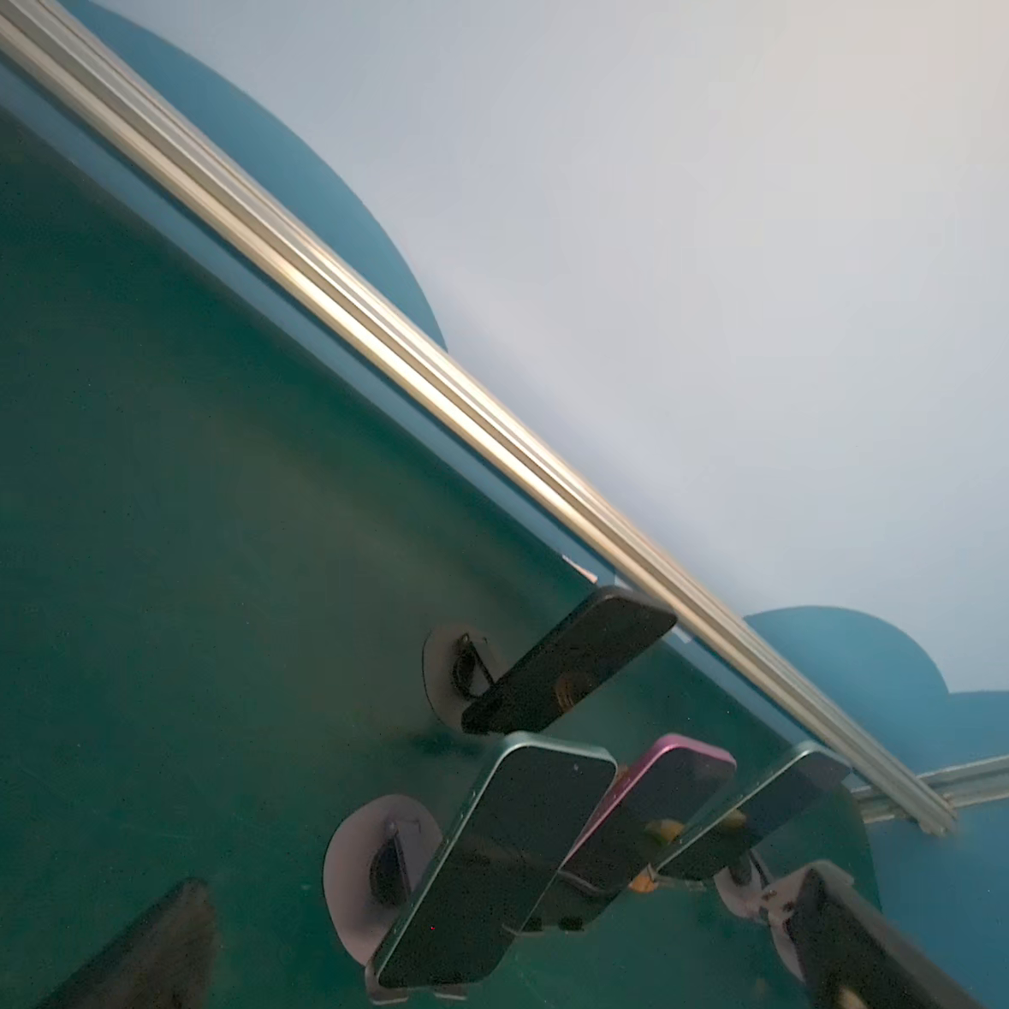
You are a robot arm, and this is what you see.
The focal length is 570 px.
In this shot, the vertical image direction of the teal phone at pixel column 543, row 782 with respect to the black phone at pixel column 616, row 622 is down.
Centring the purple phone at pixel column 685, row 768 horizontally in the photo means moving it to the left.
